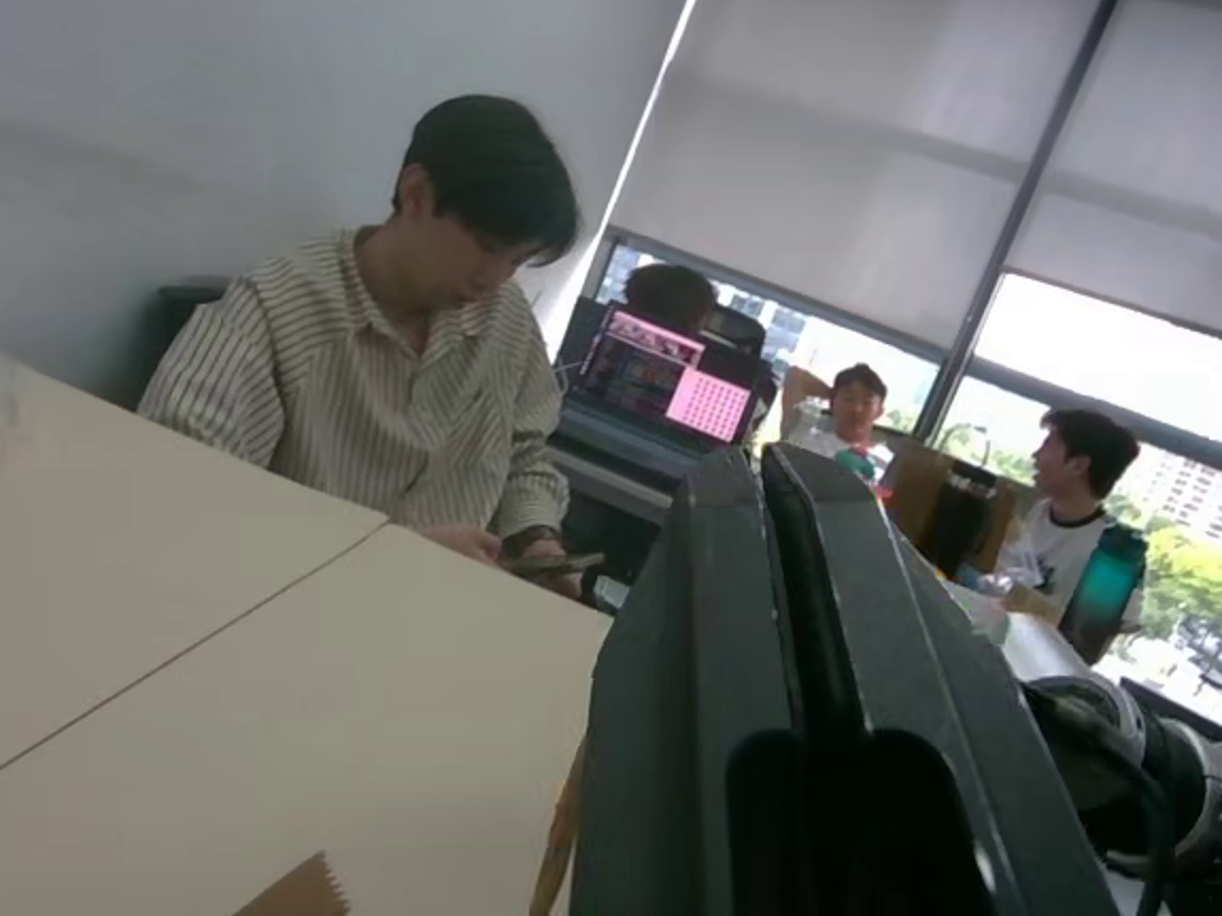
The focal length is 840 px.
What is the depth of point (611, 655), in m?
0.07
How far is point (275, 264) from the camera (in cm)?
93.7
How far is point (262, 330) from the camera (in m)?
0.91
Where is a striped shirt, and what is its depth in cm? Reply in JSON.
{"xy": [290, 375], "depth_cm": 92.2}
